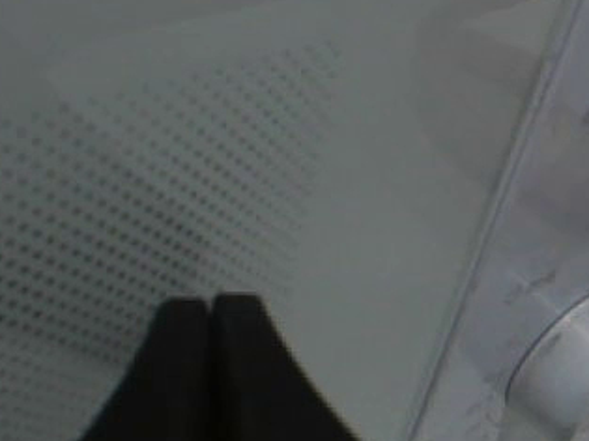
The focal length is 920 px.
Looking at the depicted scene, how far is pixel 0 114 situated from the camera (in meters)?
0.100

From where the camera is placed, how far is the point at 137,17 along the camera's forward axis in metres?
0.106

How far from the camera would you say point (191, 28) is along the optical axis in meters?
0.112

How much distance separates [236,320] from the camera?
0.109 meters

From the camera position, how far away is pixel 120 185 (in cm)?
11.7

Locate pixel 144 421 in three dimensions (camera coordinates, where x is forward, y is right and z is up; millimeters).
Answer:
(87, -14, -19)

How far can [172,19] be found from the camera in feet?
0.358

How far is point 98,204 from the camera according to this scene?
0.381ft

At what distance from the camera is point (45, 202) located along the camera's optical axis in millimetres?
110

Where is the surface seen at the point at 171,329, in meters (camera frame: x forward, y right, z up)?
(0.106, -0.014, -0.013)

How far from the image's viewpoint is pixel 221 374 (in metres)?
0.099
